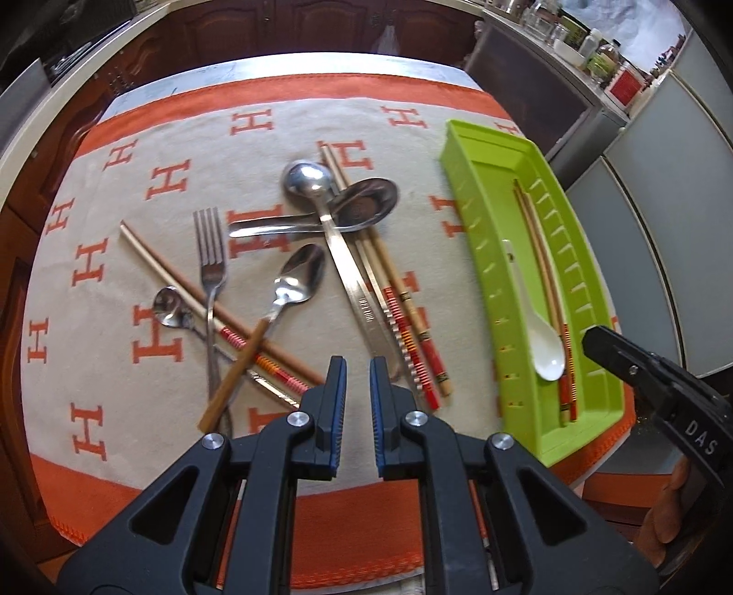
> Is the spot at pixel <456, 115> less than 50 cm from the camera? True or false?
true
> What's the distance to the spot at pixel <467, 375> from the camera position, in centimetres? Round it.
approximately 19 cm
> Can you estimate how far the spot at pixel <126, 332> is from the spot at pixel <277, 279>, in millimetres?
approximately 130 mm
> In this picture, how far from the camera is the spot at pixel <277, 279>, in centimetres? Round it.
approximately 19 cm
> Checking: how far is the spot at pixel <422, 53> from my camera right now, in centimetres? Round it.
approximately 77 cm
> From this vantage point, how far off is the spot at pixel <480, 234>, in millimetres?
approximately 204 mm
